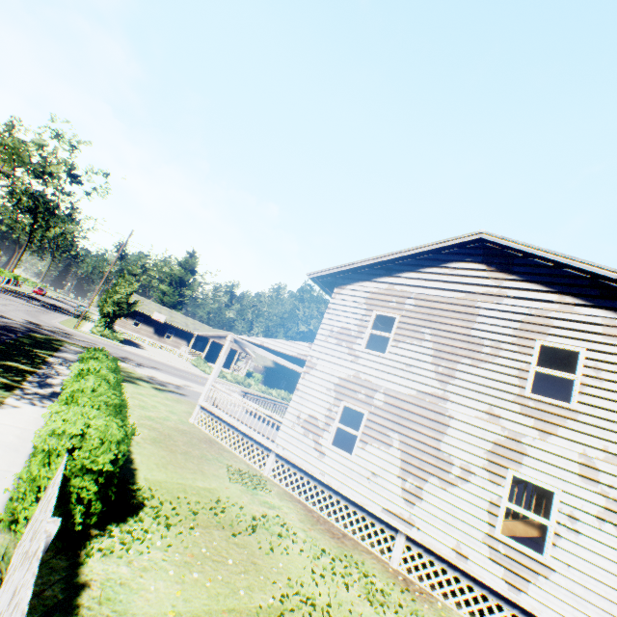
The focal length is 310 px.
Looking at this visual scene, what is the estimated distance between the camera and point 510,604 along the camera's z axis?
691cm

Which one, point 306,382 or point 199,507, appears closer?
point 199,507

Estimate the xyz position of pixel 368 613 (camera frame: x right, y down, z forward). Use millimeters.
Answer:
(1161, 5880, 5945)

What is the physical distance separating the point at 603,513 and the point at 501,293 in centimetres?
569

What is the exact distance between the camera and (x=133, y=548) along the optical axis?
5.19 meters

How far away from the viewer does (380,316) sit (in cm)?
1533

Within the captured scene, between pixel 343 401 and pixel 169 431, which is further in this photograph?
pixel 169 431

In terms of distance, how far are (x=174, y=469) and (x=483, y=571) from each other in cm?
825

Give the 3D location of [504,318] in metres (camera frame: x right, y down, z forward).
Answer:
(5.86, 0.30, 9.21)

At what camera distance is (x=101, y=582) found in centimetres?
431

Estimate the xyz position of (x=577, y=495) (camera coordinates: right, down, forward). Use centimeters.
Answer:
(610, 422, 698)

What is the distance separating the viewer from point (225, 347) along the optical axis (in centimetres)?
1523

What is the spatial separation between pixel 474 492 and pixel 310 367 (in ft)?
20.9

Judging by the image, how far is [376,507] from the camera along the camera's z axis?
899 cm

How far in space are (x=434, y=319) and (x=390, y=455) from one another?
453cm

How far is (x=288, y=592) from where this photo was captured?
5637 millimetres

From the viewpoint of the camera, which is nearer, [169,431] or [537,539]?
[169,431]

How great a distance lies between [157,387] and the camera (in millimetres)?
19344

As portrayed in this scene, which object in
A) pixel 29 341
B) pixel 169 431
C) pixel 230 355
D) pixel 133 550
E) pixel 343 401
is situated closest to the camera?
pixel 133 550

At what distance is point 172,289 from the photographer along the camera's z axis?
2375 inches

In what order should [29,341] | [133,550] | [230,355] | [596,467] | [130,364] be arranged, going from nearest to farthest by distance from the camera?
[133,550] < [596,467] < [29,341] < [130,364] < [230,355]

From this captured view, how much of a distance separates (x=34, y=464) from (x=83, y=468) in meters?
0.87

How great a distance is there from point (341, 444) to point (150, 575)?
11.7 m
